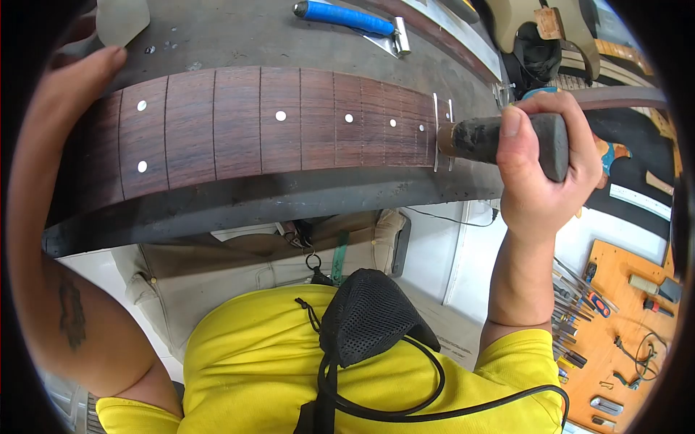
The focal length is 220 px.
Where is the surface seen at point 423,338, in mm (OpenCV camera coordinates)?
(107, 155, 274)

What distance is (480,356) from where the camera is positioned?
0.784 feet

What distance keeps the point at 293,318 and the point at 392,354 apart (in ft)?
0.419

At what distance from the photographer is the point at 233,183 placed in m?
0.120

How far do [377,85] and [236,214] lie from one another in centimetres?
12.3

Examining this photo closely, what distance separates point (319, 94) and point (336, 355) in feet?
0.682

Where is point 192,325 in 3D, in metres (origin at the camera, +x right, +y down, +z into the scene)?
(-0.248, 0.155, 0.267)

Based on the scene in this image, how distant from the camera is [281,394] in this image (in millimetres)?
146

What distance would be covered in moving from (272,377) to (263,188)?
0.555 ft

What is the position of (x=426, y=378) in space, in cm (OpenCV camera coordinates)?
(7.7, 14.7, 17.1)

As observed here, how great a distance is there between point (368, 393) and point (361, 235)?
0.316 meters

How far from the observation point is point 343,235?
1.374ft

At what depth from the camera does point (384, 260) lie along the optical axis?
1.572 ft

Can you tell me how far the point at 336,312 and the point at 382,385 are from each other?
92 millimetres

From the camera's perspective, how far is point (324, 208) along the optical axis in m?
0.161

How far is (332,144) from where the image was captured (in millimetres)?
118

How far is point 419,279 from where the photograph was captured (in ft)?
3.159

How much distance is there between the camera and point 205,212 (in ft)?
0.376
